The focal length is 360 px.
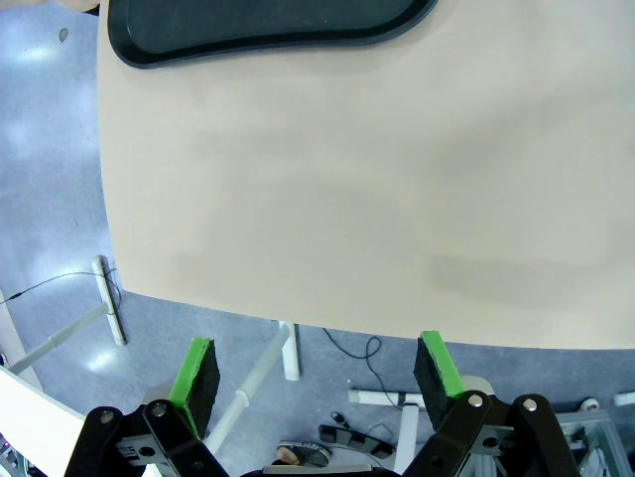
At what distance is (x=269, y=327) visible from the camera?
1367 mm

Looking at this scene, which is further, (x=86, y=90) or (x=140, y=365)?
(x=140, y=365)

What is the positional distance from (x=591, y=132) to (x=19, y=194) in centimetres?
242.9

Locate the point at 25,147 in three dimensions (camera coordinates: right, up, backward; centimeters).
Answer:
(-162.7, 53.8, -147.6)

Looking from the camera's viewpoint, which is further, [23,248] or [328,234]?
[23,248]

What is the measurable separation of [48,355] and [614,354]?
11.045 ft

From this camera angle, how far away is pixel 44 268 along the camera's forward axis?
1.717m

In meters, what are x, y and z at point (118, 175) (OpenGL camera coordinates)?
(-0.182, 0.063, -0.291)

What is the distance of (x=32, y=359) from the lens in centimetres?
112.7

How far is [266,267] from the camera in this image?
0.276 m

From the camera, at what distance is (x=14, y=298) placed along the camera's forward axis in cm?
199.3

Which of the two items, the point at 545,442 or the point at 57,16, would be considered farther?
the point at 57,16

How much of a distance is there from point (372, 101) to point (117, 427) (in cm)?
21.7

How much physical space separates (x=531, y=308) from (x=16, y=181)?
94.86 inches

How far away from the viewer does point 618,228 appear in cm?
19.1

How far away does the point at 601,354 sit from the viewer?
3.306 ft

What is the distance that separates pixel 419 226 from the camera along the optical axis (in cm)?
23.4

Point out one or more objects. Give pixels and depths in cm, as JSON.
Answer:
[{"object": "black tray", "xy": [268, 24], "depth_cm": 21.3}]
